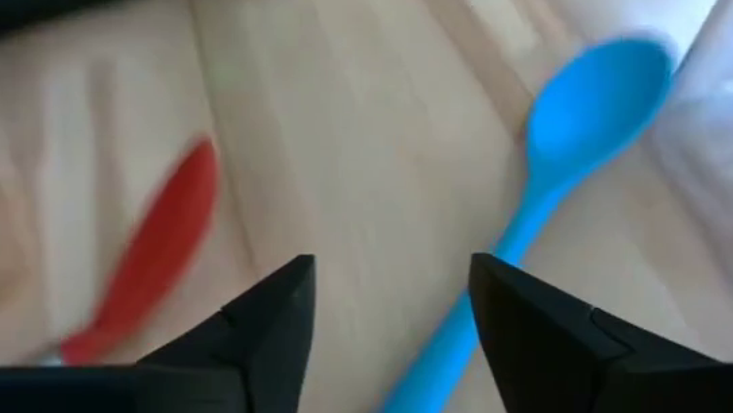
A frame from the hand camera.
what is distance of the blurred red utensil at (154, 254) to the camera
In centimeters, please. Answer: 18.5 cm.
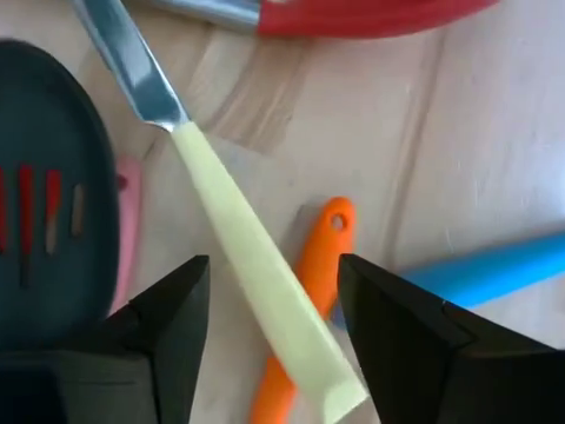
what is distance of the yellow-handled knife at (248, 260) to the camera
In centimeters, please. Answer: 12.6 cm.
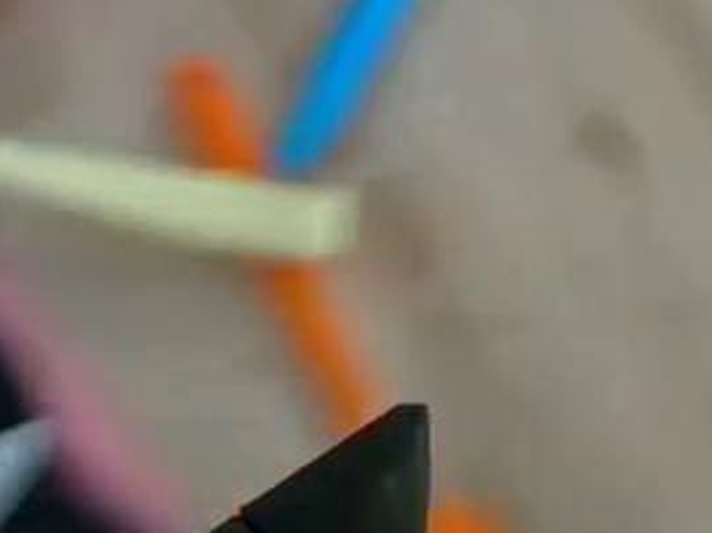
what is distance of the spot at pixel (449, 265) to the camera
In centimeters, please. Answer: 24.8 cm.
